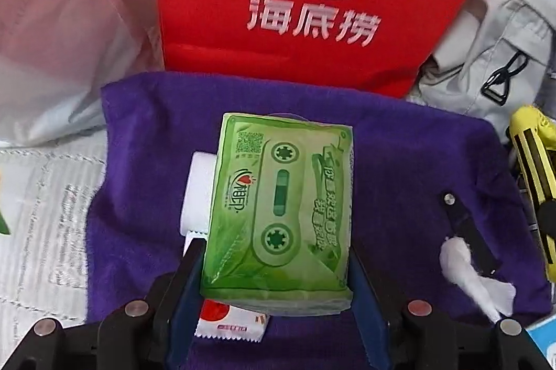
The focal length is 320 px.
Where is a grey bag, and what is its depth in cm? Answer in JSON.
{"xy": [486, 52], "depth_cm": 25.3}
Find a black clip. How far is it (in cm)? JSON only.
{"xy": [465, 225], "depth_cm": 24.9}
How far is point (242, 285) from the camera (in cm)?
9.5
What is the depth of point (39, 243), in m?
0.179
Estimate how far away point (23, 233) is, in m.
0.179
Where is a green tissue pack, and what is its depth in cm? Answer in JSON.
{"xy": [279, 210], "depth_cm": 10.2}
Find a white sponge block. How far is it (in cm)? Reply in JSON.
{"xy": [198, 199], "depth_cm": 18.4}
